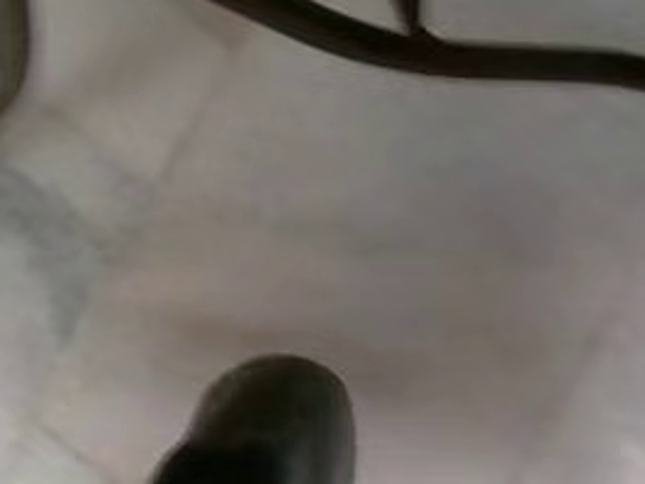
- Tell me how far it is between the point at 558,285 and the pale tiled floor at 536,244.
- 3.1 cm
- Tell me how far it is between the point at 410,25 and the point at 198,132.
- 22.1 cm
- Tell me how far it is between the point at 176,224 and the point at 174,171.
- 3.9 cm
- Tell me how far it is between the point at 225,390 and the point at 10,271.
- 67.8 cm
- Work out whether the point at 410,25 or the pale tiled floor at 536,244 is the more distant one.
- The pale tiled floor at 536,244
- What depth does the camera see the point at 174,171 at?
- 71.8 cm
